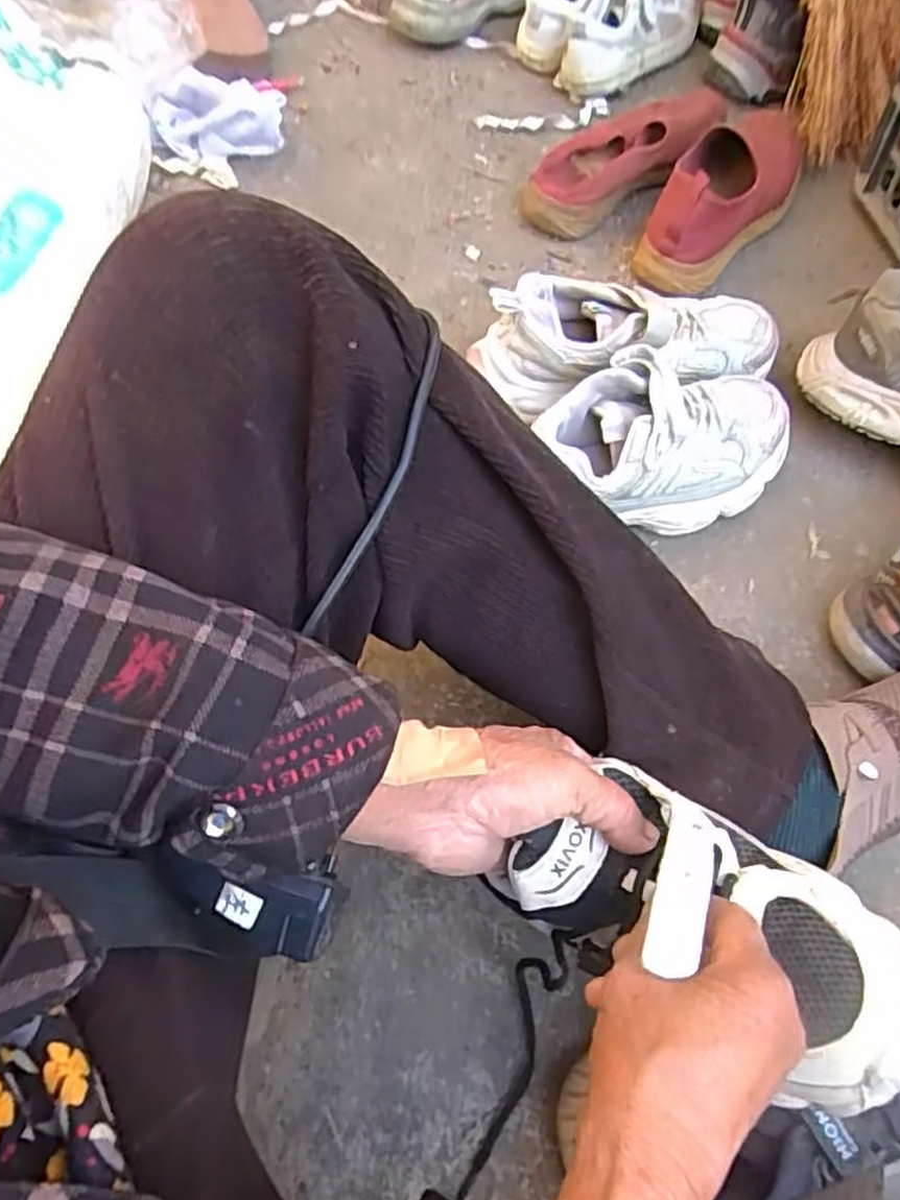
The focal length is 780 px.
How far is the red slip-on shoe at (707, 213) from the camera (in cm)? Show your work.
Edges: (633, 274), (796, 120)
Physical size across the line of sight ≈ 19.7 cm
Size in the image = √((796 − 633)² + (274 − 120)²) = 224 px
Depth = focal length × physical size / size in the image = 780 × 19.7 / 224 = 68.6 cm
